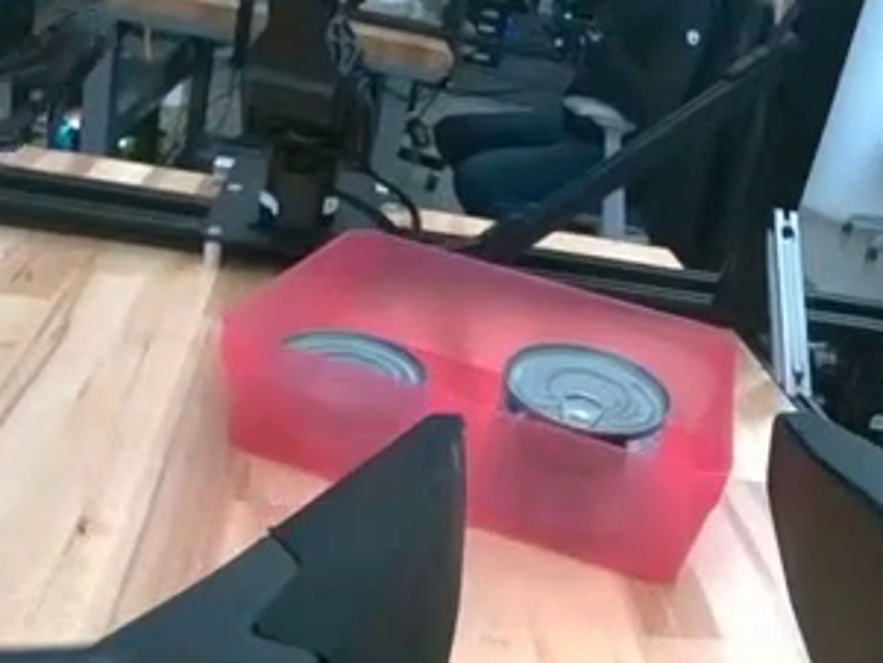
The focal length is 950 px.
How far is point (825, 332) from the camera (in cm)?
79.9
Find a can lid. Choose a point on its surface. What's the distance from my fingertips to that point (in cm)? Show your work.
Where the fingertips would meet: at (634, 456), depth: about 11.0 cm
Can lid: at (582, 385), depth: about 48.2 cm
Forward = object depth - fingertip depth = 48.2 - 11.0 = 37.2 cm
Right of the fingertips: about 0.8 cm
Down from the fingertips: about 2.9 cm
Straight-line distance = sqrt(forward^2 + right^2 + down^2) = sqrt(37.2^2 + 0.8^2 + 2.9^2) = 37.3 cm
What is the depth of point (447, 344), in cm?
62.2
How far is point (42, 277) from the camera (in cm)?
60.2
